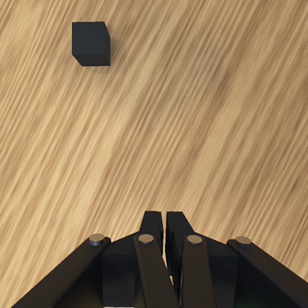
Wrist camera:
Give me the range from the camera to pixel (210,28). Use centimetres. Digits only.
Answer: 20.7
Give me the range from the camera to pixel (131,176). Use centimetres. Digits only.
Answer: 20.6
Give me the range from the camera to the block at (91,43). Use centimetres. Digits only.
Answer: 18.3
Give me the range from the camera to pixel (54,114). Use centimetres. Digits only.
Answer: 20.7
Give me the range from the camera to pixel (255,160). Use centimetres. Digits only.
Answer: 20.6
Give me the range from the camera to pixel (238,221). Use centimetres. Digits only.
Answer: 20.5
